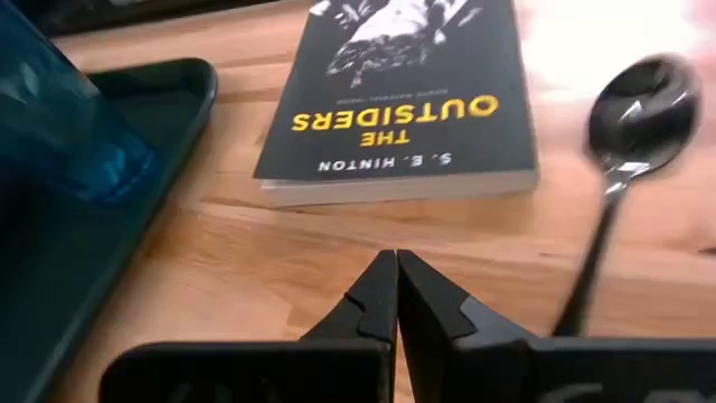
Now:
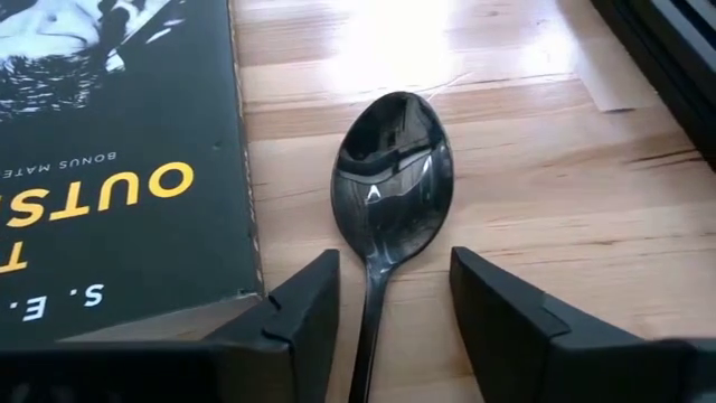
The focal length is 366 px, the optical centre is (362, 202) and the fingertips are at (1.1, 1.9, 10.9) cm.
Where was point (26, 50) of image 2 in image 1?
[388, 31]
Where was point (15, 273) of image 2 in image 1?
[404, 144]
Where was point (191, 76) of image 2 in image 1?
[489, 46]
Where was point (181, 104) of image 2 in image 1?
[484, 63]
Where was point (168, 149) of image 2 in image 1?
[478, 88]
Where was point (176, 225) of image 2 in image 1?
[488, 130]
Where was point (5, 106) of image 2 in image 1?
[383, 62]
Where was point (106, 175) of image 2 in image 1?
[444, 100]
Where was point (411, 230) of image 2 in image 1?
[658, 147]
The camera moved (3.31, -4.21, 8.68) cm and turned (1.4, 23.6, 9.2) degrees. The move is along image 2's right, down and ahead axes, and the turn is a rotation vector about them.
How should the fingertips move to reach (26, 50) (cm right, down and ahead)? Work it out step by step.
Same point in image 1: (388, 31)
Lens distortion: small
Without the rotation = (388, 31) rotated by (-1.4, -23.6, -9.2) degrees = (203, 40)
Shift in x = 203 − 26 = 177 px
Pixels from centre = 203 − 362 = -159 px
Depth = (focal length × move right − pixels from centre × move ahead) ÷ shift = (366 × 3.31 − (-159) × 8.68) ÷ 177 = (1211.46 − (-1380.12)) ÷ 177 = 2591.58 ÷ 177 = 14.6 cm
Right of the camera ≈ -13.6 cm
Down from the camera ≈ -6.1 cm
Offset = (right, down, depth) − fingertips = (-13.6, -6.1, 14.6) − (1.1, 1.9, 10.9) = (-14.7, -8.0, 3.7) cm
Would the fingertips close on that exact spot? no
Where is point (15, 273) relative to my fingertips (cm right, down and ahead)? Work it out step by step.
Same point in image 1: (404, 144)
Lens distortion: small
Without the rotation = (404, 144) rotated by (-1.4, -23.6, -9.2) degrees = (241, 157)
Shift in x = 241 − 15 = 226 px
Pixels from centre = 241 − 362 = -121 px
Depth = (focal length × move right − pixels from centre × move ahead) ÷ shift = (366 × 3.31 − (-121) × 8.68) ÷ 226 = (1211.46 − (-1050.28)) ÷ 226 = 2261.74 ÷ 226 = 10.0 cm
Right of the camera = (x − centre x) × depth ÷ focal length = (15 − 362) × 10.0 ÷ 366 = -9.5 cm
Down from the camera = (y − centre y) × depth ÷ focal length = (273 − 202) × 10.0 ÷ 366 = 1.9 cm
Offset = (right, down, depth) − fingertips = (-9.5, 1.9, 10.0) − (1.1, 1.9, 10.9) = (-10.6, 0.0, -0.9) cm
Would the fingertips close on that exact spot? no
